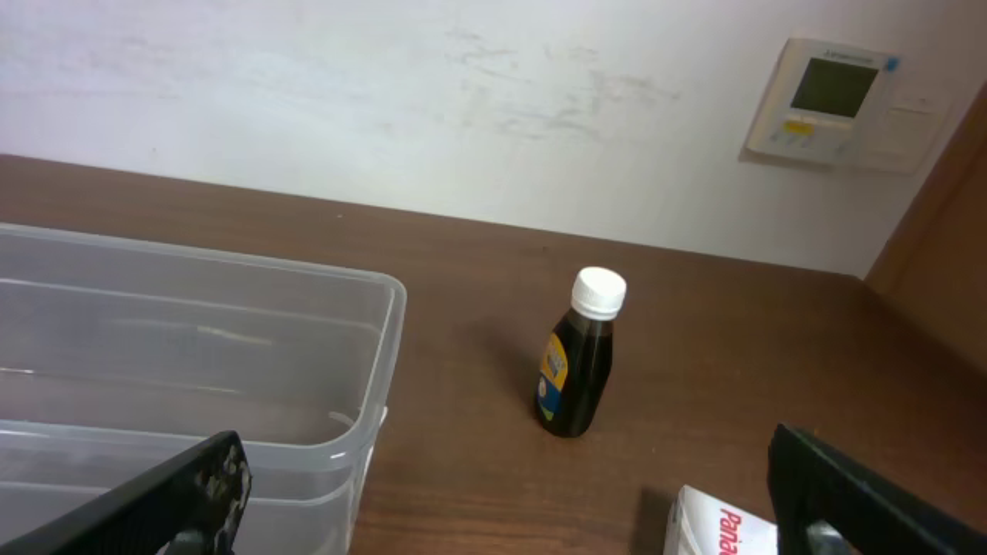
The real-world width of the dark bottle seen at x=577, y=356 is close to 1.5 inches.
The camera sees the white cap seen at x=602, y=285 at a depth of 11.6 inches.
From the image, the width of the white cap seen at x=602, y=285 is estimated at 1.2 inches.
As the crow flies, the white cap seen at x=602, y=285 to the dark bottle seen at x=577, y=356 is 1.9 inches.
